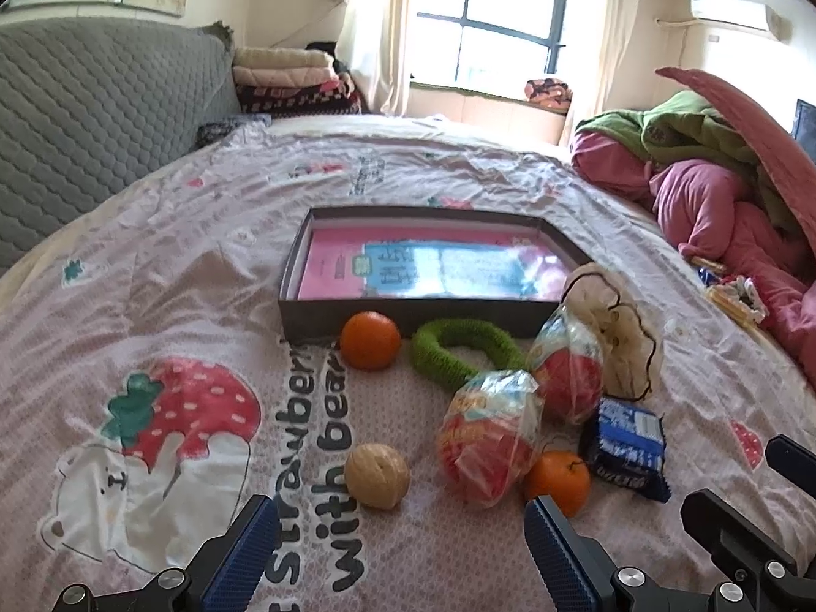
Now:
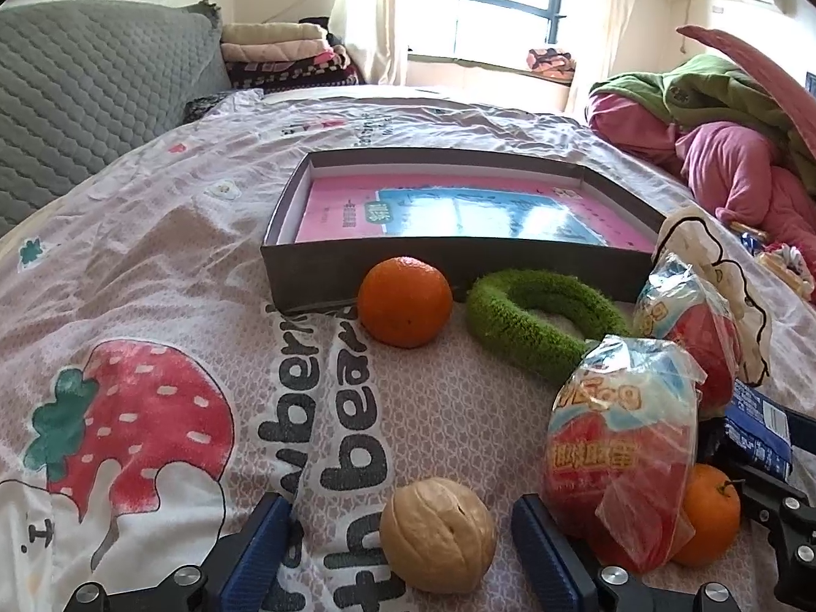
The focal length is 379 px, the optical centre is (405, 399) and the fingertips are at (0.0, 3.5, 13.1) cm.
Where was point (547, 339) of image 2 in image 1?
[453, 367]
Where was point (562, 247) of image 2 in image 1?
[487, 302]
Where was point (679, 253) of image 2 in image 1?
[575, 302]
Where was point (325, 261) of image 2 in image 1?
[319, 311]
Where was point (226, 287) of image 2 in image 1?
[249, 321]
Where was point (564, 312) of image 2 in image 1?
[483, 347]
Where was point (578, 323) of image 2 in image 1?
[490, 355]
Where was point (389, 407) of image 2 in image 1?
[355, 407]
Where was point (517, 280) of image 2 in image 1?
[447, 326]
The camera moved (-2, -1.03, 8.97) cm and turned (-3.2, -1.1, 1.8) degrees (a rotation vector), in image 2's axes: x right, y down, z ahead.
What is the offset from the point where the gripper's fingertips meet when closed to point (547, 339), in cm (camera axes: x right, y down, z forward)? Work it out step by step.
In image 1: (453, 367)
Lens distortion: small
Without the rotation = (453, 367) rotated by (3.2, 1.1, -1.8) degrees = (459, 344)
Parallax in x = 459 − 547 = -88 px
Pixels from centre = 459 − 405 = 54 px
Depth = (focal length × move right − pixels from centre × move ahead) ÷ parallax = (379 × (-2) − 54 × 8.97) ÷ (-88) = (-758 − 484.38) ÷ (-88) = -1242.38 ÷ (-88) = 14.1 cm
Right of the camera ≈ 5.6 cm
Down from the camera ≈ -2.4 cm
Offset = (right, down, depth) − fingertips = (5.6, -2.4, 14.1) − (0.0, 3.5, 13.1) = (5.6, -5.9, 1.0) cm
Would closing now pinch that exact spot? no
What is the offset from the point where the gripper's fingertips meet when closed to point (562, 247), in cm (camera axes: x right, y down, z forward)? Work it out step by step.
In image 1: (487, 302)
Lens distortion: too large to triangulate
Depth by eye ≈ 17.1 cm
Right of the camera ≈ 8.0 cm
Down from the camera ≈ -7.8 cm
Offset = (right, down, depth) − fingertips = (8.0, -7.8, 17.1) − (0.0, 3.5, 13.1) = (8.0, -11.3, 4.0) cm
Would closing now pinch that exact spot? no
